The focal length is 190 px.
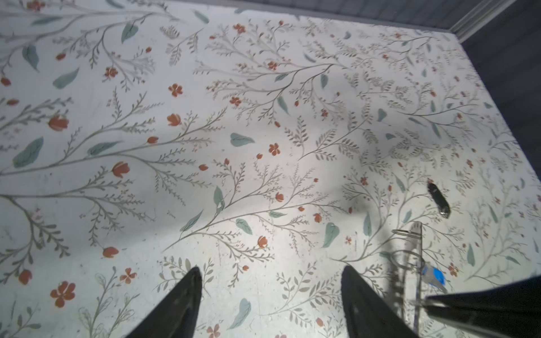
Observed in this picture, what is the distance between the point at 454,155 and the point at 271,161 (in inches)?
14.53

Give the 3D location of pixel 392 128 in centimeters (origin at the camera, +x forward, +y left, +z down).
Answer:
(33.5, -21.4, -6.7)

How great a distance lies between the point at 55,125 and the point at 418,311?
1.521 ft

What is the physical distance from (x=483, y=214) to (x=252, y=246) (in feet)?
1.371

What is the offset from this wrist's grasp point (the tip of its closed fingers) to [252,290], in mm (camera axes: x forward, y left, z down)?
(104, 19, 68)

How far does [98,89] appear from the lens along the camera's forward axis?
8.35 inches

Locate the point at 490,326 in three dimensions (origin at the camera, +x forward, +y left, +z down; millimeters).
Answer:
(108, -126, 84)

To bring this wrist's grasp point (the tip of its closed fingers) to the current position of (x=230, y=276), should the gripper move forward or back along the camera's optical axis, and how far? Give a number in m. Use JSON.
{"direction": "forward", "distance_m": 0.102}

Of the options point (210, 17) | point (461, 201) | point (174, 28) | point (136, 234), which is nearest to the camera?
point (136, 234)

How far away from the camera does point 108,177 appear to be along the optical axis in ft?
0.625

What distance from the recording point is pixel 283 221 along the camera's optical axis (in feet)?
0.753

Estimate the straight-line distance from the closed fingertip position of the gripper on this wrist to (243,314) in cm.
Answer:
13.1

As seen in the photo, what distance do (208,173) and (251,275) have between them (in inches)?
4.53

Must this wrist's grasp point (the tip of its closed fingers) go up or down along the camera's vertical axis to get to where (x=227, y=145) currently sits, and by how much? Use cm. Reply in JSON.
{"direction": "up", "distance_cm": 7.8}

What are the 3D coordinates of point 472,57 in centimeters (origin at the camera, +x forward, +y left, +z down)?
(54.8, -58.2, -30.3)

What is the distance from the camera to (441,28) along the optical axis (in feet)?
1.783

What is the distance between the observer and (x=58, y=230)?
16.8cm

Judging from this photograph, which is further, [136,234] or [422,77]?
[422,77]

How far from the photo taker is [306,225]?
0.776 feet

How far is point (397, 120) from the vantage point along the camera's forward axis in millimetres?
344

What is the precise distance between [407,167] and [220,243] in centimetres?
31.3

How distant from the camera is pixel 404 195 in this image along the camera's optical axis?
0.975ft

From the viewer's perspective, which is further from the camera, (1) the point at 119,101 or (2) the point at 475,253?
(2) the point at 475,253

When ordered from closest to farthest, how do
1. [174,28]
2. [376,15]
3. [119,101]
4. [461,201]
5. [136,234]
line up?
1. [136,234]
2. [119,101]
3. [174,28]
4. [461,201]
5. [376,15]

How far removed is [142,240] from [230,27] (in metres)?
0.298

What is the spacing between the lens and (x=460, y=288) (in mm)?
277

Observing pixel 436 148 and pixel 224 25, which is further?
pixel 436 148
